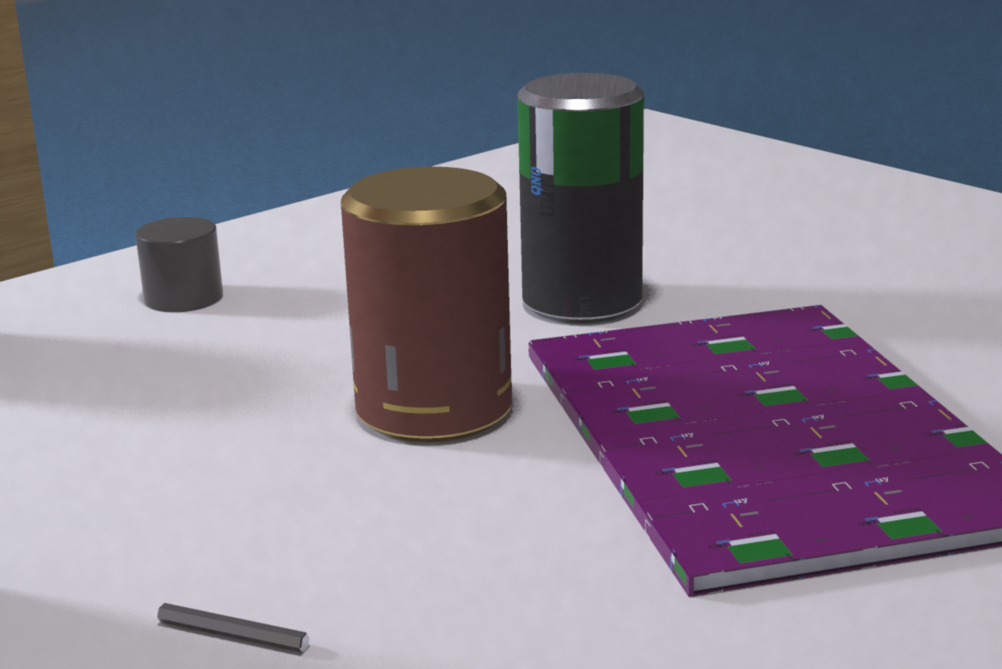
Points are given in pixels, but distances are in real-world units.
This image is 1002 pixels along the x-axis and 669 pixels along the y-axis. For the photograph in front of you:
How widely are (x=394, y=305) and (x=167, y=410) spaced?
0.140m

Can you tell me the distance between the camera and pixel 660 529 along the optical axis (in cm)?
60.3

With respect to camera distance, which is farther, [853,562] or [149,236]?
[149,236]

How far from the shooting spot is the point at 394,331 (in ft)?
2.221

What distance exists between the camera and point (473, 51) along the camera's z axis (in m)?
4.282

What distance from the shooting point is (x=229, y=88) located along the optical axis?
12.969 ft

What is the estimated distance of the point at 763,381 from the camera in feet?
2.390

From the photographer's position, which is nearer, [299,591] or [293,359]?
[299,591]

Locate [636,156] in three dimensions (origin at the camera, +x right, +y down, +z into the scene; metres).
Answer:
(0.071, -0.092, 0.801)

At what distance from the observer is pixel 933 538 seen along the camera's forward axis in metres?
0.593

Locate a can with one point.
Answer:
(428, 301)

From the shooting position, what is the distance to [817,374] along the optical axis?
733 mm

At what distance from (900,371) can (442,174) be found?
23.7 centimetres

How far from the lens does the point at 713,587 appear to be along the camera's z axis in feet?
1.899

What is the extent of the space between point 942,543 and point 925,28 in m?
4.049

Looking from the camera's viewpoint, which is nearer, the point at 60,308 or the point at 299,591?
the point at 299,591

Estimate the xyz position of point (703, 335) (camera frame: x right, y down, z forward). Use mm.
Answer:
(102, 1, 781)

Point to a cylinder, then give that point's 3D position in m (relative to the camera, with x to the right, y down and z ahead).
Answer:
(179, 264), at (-0.176, -0.038, 0.845)

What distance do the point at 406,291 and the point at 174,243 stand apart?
22.2 cm
